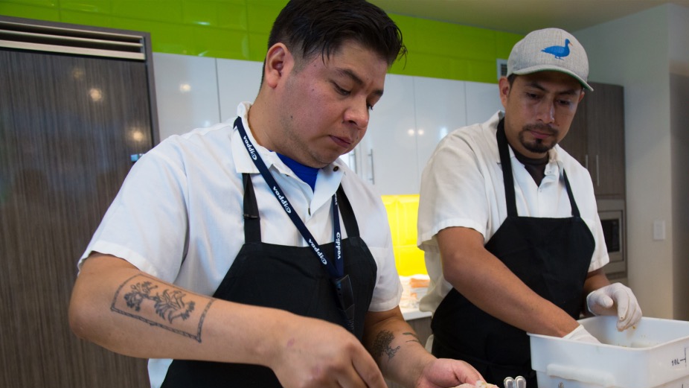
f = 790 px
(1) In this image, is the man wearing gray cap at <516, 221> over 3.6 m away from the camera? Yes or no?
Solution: no
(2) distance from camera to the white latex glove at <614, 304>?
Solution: Approximately 1.91 m.
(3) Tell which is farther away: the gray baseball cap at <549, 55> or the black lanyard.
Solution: The gray baseball cap is further away.
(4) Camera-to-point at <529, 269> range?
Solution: I'd estimate 1.99 m.
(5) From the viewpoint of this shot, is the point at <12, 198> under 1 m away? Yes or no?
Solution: no
